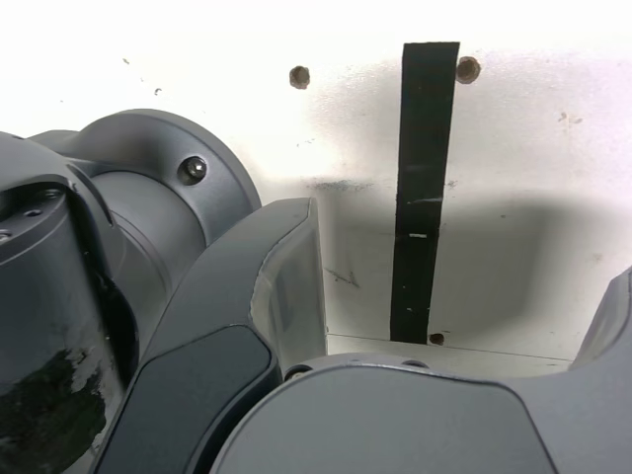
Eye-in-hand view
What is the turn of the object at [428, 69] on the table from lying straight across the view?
86°.
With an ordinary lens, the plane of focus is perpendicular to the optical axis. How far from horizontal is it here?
32°.
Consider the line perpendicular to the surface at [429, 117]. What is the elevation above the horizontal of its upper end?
90°.
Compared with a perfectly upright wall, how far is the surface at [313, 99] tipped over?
90°.
